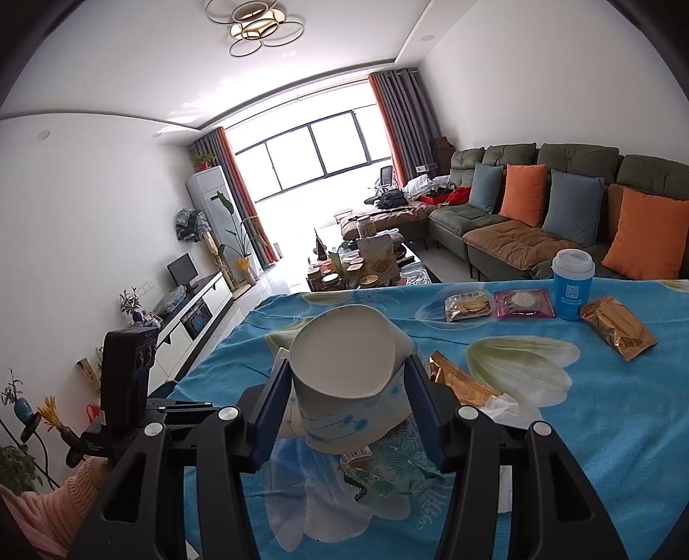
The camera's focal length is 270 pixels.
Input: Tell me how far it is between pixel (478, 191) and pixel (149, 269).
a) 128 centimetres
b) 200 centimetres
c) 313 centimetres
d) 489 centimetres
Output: c)
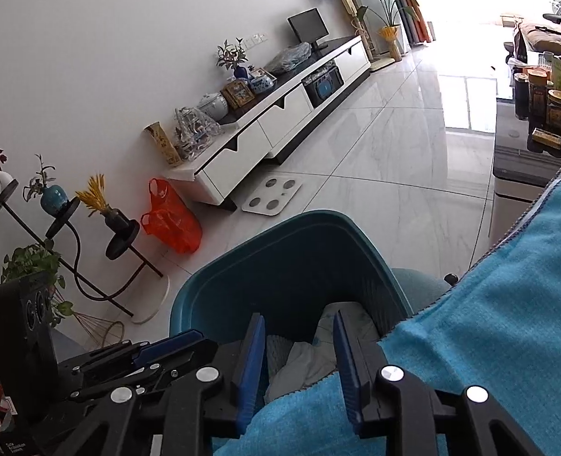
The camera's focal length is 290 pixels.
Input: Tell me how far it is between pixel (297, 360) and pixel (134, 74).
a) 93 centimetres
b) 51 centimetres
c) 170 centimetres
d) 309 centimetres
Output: c)
